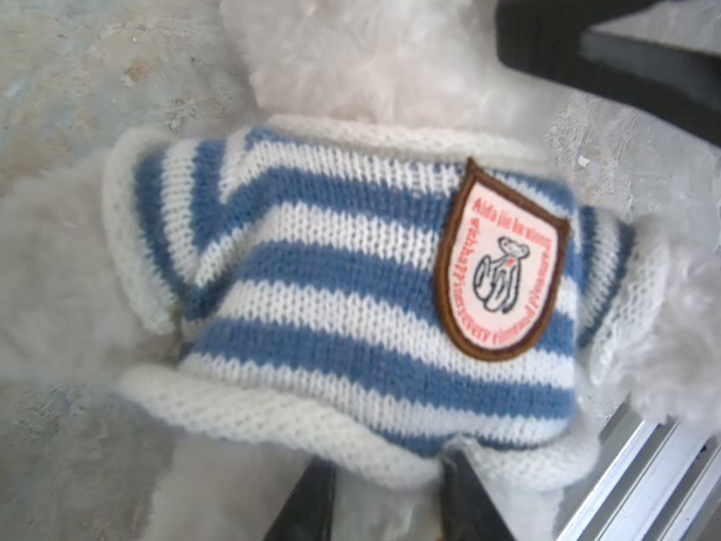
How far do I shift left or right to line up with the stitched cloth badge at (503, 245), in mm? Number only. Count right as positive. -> +27
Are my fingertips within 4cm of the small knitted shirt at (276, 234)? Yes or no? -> No.
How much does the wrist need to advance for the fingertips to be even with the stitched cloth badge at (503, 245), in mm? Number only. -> 12
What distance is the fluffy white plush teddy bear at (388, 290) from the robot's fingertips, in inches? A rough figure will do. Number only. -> 2
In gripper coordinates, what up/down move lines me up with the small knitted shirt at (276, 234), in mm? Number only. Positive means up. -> +57
